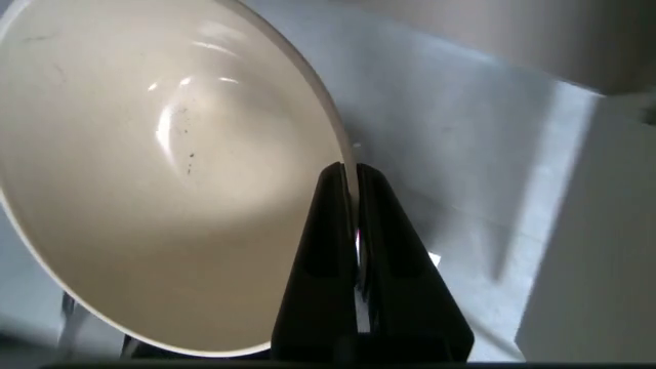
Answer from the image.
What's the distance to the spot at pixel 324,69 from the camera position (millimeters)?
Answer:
590mm
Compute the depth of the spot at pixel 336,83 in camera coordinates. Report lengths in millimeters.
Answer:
595mm
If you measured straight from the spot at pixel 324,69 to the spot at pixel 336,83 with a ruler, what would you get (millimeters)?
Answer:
33mm
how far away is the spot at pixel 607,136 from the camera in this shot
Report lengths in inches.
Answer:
16.4in
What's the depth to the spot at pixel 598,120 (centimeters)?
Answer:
44.0cm
